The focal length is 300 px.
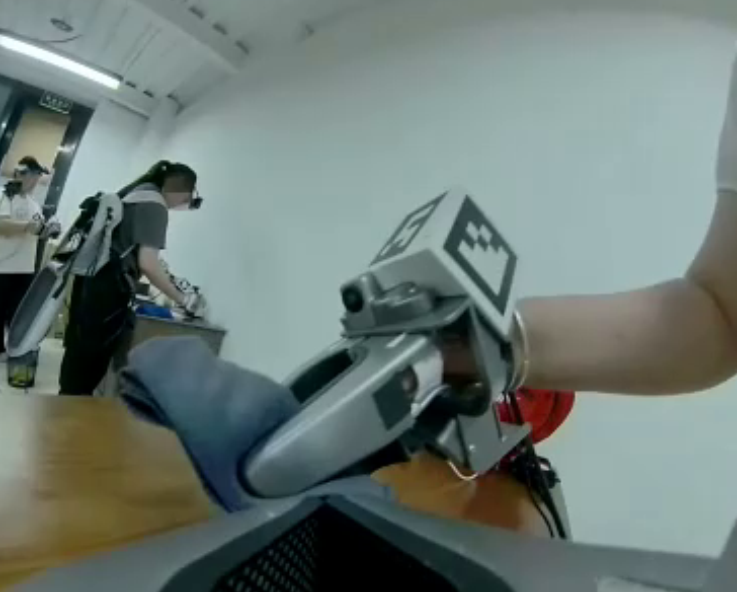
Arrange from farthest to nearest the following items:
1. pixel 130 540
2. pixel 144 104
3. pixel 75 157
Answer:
1. pixel 144 104
2. pixel 75 157
3. pixel 130 540

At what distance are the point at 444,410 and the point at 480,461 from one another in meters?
0.04

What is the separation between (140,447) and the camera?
9.71 inches

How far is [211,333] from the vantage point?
4.625ft

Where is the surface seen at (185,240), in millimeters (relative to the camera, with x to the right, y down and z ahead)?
(-1281, -442, 1955)

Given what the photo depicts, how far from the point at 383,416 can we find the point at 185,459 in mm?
274

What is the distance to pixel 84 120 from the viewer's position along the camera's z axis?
2.39m

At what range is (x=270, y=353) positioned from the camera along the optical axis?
1.32 m

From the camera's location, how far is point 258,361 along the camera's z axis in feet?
4.41

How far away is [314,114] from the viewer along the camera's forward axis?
61.87 inches

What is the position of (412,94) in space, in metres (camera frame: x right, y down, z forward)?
(0.212, -0.891, 1.291)

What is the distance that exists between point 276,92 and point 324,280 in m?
1.46

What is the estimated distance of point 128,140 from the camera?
274.1cm

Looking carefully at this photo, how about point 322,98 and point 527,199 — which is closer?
point 527,199

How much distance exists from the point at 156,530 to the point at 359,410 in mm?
199

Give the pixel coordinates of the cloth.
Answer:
[189, 408]

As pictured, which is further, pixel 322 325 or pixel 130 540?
pixel 322 325

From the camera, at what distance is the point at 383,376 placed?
5.19 inches
